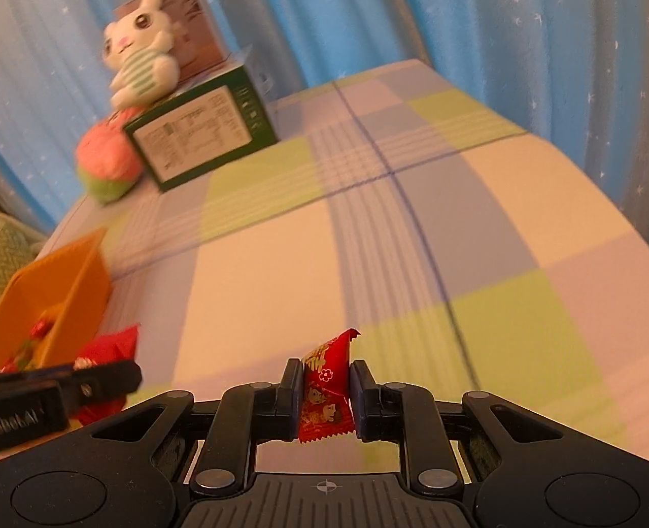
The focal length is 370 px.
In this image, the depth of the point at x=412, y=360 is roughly 23 centimeters.
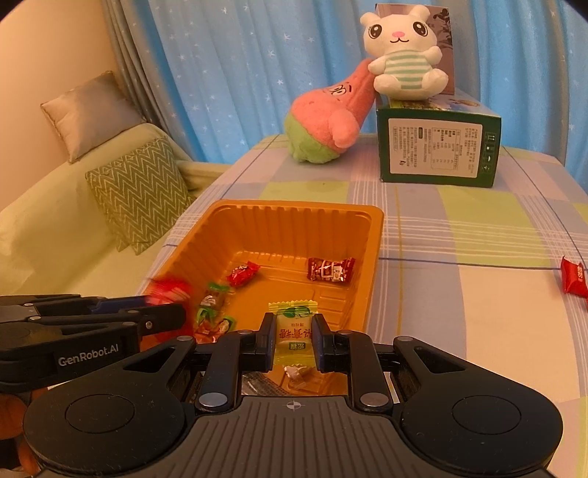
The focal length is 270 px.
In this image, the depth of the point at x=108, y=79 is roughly 100 centimeters.
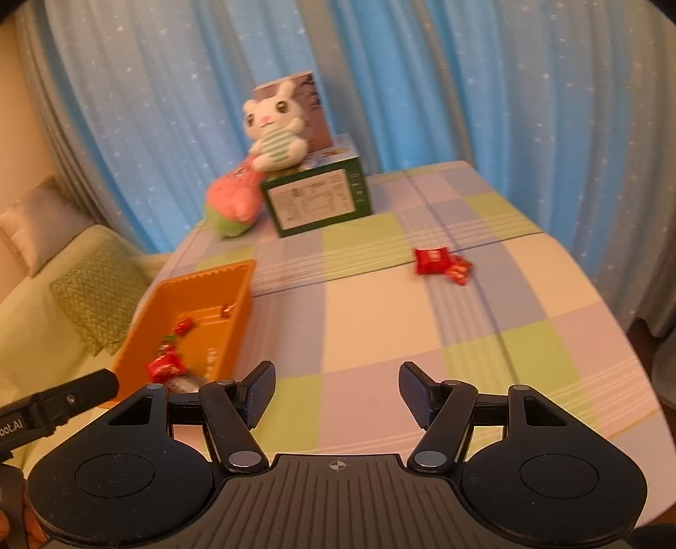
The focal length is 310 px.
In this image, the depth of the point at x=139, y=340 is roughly 44 centimeters.
